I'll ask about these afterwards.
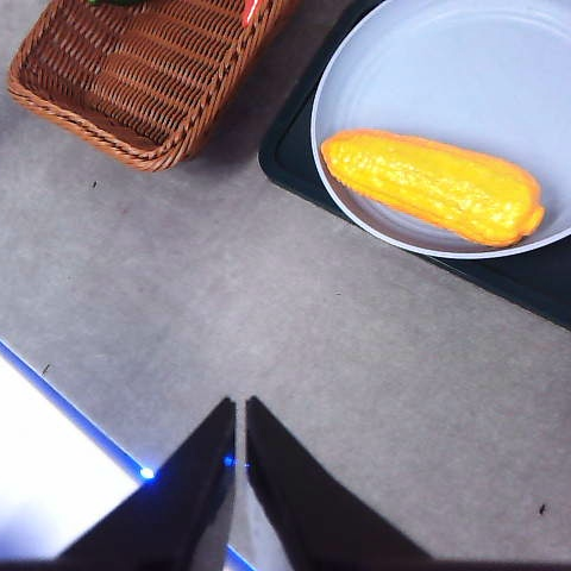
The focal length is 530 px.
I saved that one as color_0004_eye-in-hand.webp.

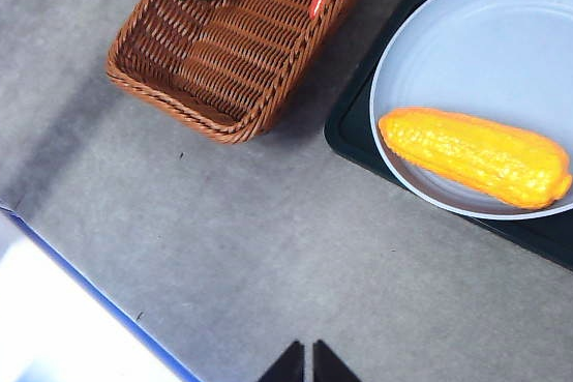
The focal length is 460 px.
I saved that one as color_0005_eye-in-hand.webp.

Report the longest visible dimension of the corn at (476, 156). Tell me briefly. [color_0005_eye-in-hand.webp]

Estimated 13.7 centimetres.

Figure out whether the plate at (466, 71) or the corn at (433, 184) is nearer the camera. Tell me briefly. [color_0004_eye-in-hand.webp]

The corn.

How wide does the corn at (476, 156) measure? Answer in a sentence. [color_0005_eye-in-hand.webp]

I'd say 4.6 centimetres.

